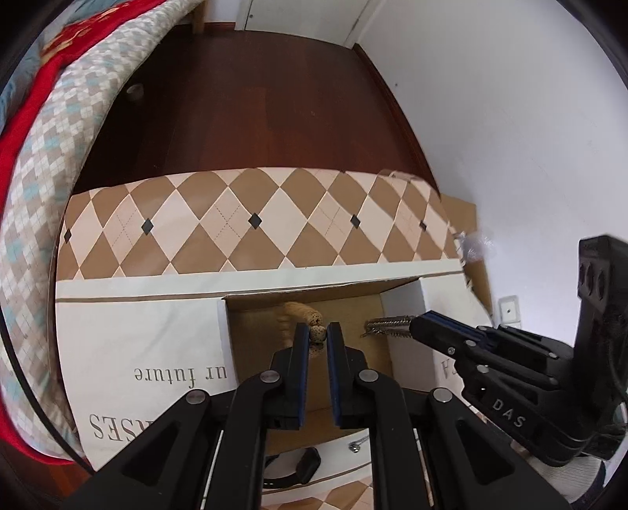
ok so pixel <143, 113> and the black watch strap at <302, 465>, which one is further away from the camera in this shot
=> pixel <143, 113>
Pixel <177, 109> or pixel <206, 288>, which one's closer?
=> pixel <206, 288>
How do pixel <190, 282> and pixel <233, 188> compare, which is closer to the camera?
=> pixel <190, 282>
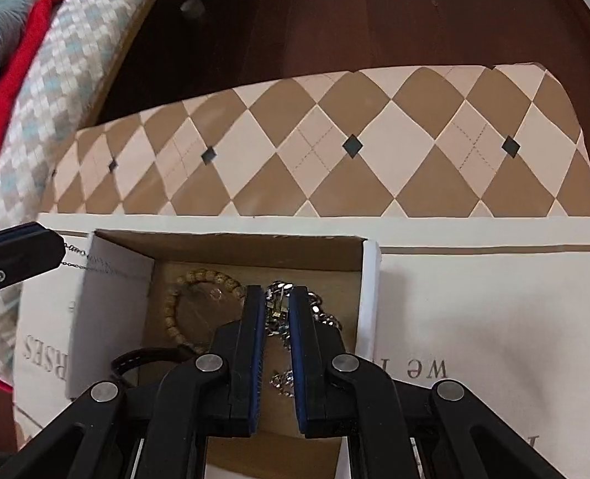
ok so pixel <415, 344> and the open cardboard box at <370, 270>, which one is further away from the camera in this shot
=> pixel <415, 344>
Pixel <227, 182> or pixel <104, 178>, which one's closer?
=> pixel <227, 182>
How do pixel <1, 171> and pixel <212, 246> compare, which is closer to the camera?
=> pixel <212, 246>
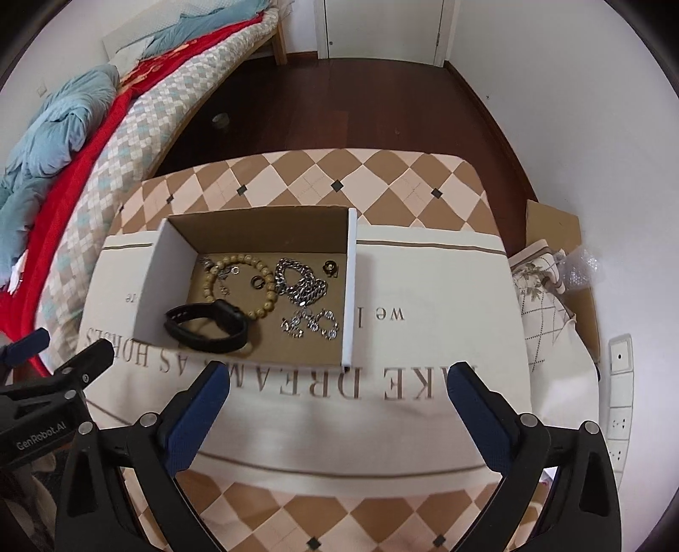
ok so the open cardboard box at <350, 276> and the black wristband at <208, 327>, which one is further away from the camera in this shot
=> black wristband
Pixel <551, 196> or the cream cloth at <424, 314>, which one's closer?
=> cream cloth at <424, 314>
How do pixel <218, 435> and pixel <374, 94> compare, which is closer to the camera?
=> pixel <218, 435>
